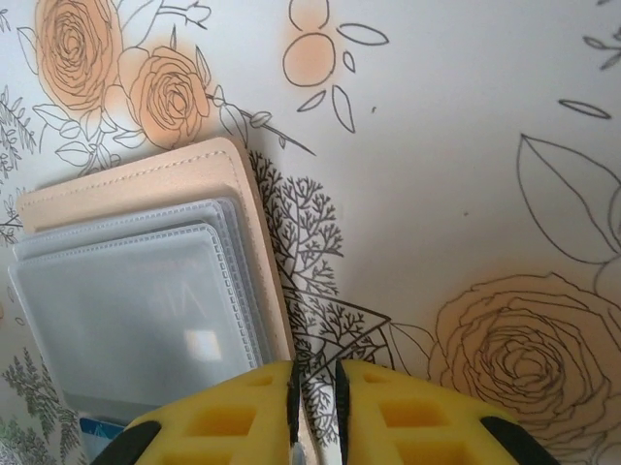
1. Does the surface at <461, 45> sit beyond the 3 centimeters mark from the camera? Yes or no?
yes
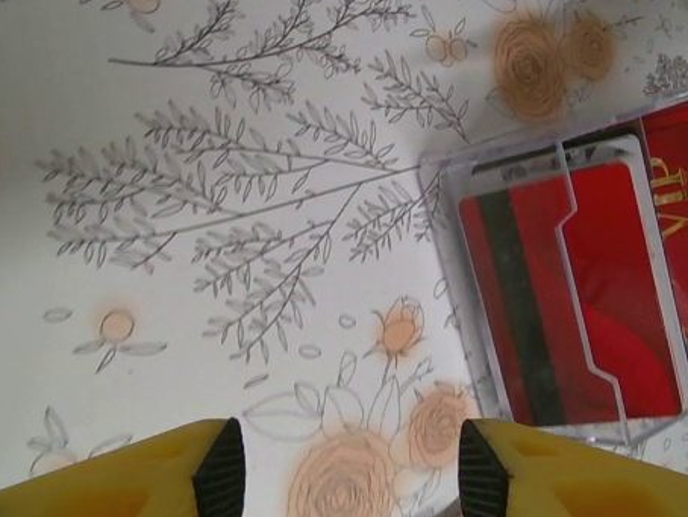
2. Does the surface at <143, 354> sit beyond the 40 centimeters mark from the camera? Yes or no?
no
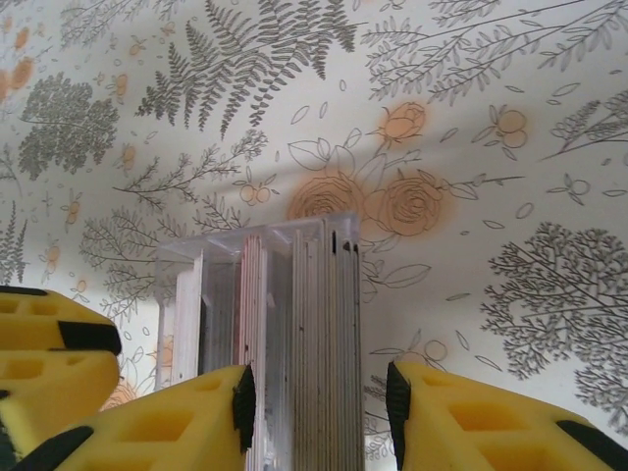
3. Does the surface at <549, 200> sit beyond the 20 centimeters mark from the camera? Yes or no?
no
